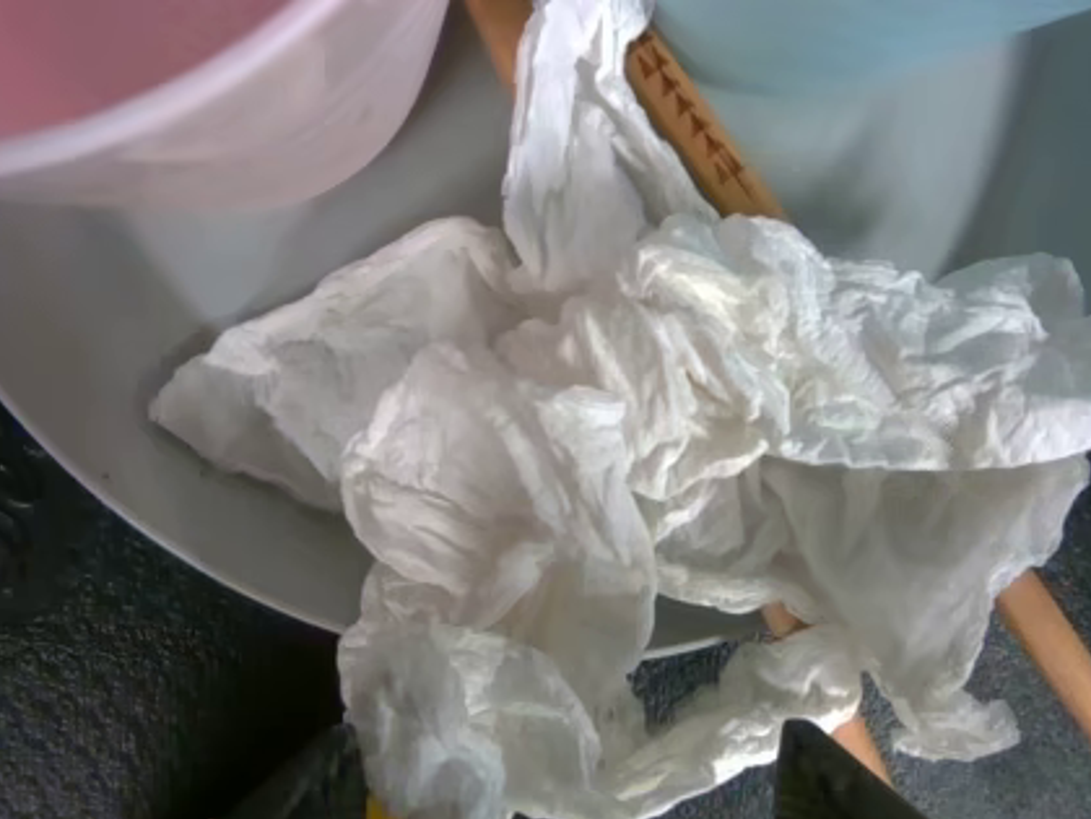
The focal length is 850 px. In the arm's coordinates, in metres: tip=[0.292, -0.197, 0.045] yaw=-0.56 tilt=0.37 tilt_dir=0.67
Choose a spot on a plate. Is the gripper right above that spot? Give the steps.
Plate: pixel (1003, 154)
Spot straight below the gripper: (565, 758)
Gap right in the image ~ 0.079 m
Gap up in the image ~ 0.083 m
Image right, in the arm's axes = (cos(yaw), sin(yaw)) = (cos(-0.56), sin(-0.56)) = (0.847, -0.531)
Image up, in the arm's axes = (-sin(yaw), cos(yaw)) = (0.531, 0.847)
Move = gap right * image right + gap up * image up = 0.079 * (0.847, -0.531) + 0.083 * (0.531, 0.847) = (0.111, 0.028) m
Target = tip + move = (0.292, -0.197) + (0.111, 0.028) = (0.403, -0.169) m
Length of the move = sqrt(0.111**2 + 0.028**2) = 0.114 m
Lined up (within 0.02 m)? 0.114 >= 0.02, so no
